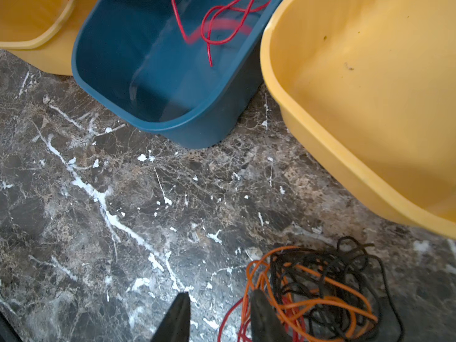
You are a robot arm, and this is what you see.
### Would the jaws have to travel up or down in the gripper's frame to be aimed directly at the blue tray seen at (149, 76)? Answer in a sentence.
In the tool frame, pointing straight at the blue tray seen at (149, 76) requires the gripper to move up.

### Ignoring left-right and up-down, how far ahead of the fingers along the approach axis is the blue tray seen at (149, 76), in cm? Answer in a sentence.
The approach depth from the fingertips to the blue tray seen at (149, 76) is about 19.7 centimeters.

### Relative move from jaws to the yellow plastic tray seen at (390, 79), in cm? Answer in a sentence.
Measured from the fingertips in the gripper frame, the yellow plastic tray seen at (390, 79) lies 13.0 centimeters to the right, 8.3 centimeters up and 10.9 centimeters forward.

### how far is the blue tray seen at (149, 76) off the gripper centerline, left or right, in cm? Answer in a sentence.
In the left-right direction, the blue tray seen at (149, 76) is displaced from the claw by 7.6 centimeters to the left.

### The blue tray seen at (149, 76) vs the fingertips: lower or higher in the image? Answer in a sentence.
In the image, the blue tray seen at (149, 76) appears higher than the fingertips.

